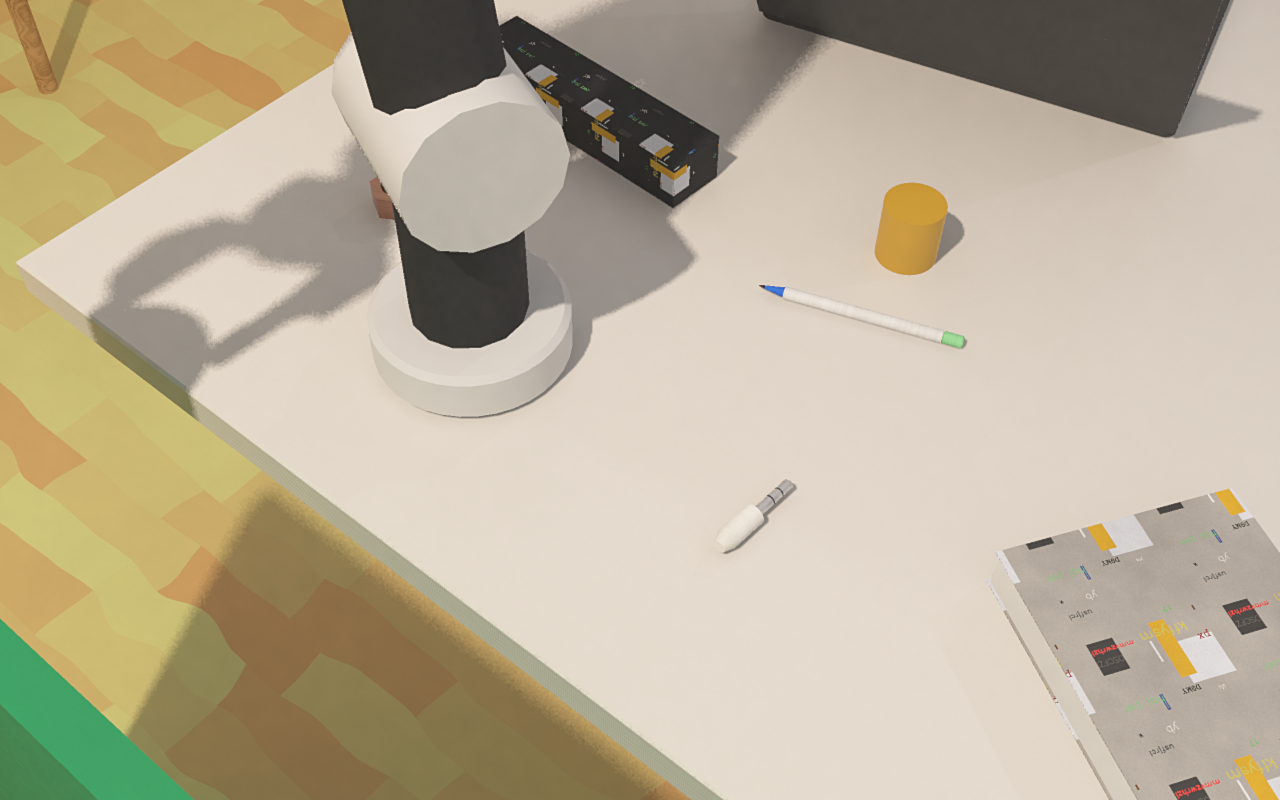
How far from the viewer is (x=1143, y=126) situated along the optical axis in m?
1.018

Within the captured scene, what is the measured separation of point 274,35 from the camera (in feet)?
7.187

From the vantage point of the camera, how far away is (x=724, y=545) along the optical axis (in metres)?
0.775

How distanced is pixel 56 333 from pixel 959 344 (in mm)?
1293

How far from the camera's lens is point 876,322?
892 millimetres

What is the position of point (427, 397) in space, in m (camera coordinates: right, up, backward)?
(-0.124, 0.001, -0.832)

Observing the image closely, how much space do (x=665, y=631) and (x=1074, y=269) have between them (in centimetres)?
38.4

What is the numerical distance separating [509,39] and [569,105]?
8.3cm

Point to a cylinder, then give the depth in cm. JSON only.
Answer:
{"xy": [910, 228], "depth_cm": 89.5}

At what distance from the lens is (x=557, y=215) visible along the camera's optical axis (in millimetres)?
959

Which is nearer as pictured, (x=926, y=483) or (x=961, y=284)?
(x=926, y=483)

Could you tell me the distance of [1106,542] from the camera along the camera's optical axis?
758 millimetres

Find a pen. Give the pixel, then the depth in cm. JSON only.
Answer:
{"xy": [868, 315], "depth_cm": 89.2}

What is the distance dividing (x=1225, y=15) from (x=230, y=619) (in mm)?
1114

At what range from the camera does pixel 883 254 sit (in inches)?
36.38

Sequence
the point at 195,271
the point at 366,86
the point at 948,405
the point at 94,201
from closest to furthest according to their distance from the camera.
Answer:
the point at 366,86
the point at 948,405
the point at 195,271
the point at 94,201

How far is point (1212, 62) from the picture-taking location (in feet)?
3.534

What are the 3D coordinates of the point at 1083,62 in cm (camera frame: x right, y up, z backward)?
(30.0, 22.8, -96.8)

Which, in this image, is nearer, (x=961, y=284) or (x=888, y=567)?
(x=888, y=567)
